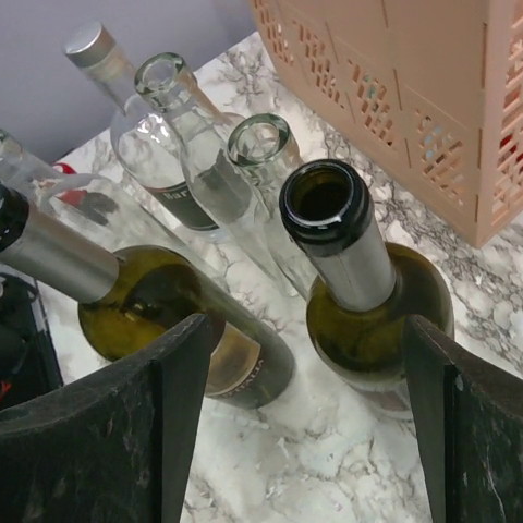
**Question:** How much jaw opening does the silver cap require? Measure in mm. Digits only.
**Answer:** 31

